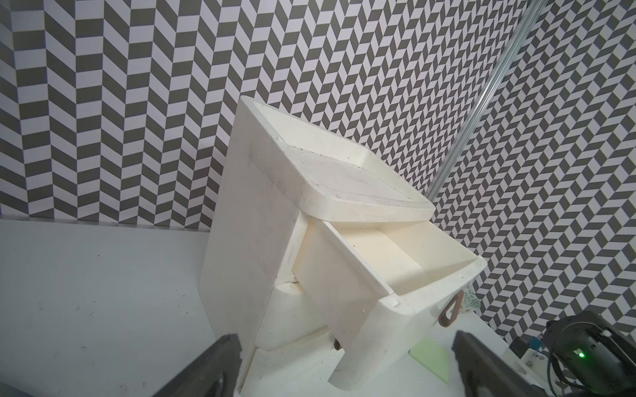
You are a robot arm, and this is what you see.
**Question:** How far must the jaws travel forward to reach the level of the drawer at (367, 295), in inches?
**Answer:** 2.2 inches

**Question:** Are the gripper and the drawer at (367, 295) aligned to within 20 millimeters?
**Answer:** No

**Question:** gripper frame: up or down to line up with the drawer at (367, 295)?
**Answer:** Down

